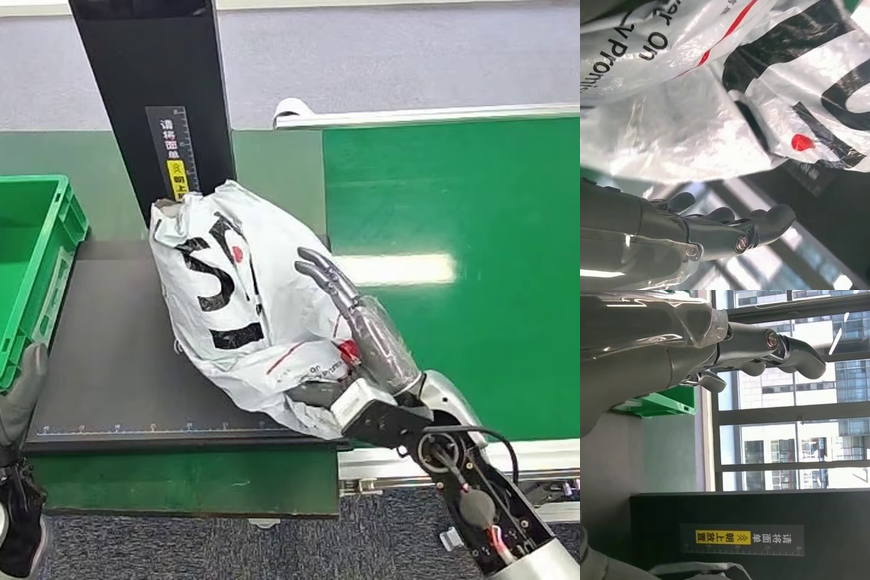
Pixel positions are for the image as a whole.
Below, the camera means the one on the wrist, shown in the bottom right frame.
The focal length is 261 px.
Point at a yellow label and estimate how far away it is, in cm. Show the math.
Pixel: (747, 538)
Edges: (696, 536), (751, 537)
Size in the image = √((751 - 696)² + (537 - 536)²) = 55 px
Actual size ≈ 8.5 cm
Depth = focal length × actual size / size in the image = 261 × 8.5 / 55 = 40.3 cm
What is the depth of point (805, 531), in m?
0.357
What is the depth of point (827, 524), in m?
0.351
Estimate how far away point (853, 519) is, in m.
0.346
